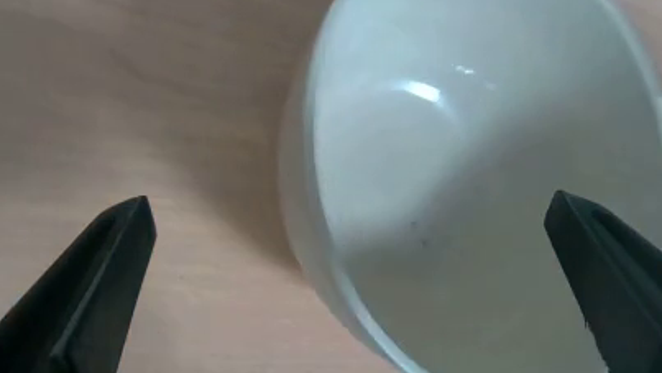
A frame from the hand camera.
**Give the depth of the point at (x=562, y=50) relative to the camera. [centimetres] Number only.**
19.3

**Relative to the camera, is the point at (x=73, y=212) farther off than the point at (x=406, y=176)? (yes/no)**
No

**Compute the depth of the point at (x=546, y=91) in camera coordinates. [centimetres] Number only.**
20.1

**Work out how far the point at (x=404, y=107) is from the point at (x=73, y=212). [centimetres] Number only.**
12.2

